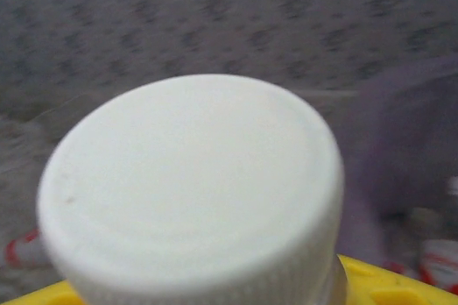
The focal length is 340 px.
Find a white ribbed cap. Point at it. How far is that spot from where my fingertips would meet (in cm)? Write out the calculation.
Where the fingertips would meet: at (233, 274), depth ≈ 9.3 cm
White ribbed cap: at (193, 188), depth ≈ 5.5 cm
Forward = object depth - fingertip depth = 5.5 - 9.3 = -3.8 cm
Right of the fingertips ≈ -0.7 cm
Down from the fingertips ≈ -2.8 cm
Distance = √(forward² + right² + down²) = √((-3.8)² + (-0.7)² + (-2.8)²) = 4.8 cm
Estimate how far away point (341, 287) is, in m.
0.074
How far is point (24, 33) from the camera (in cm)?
63.4
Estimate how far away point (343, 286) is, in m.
0.074
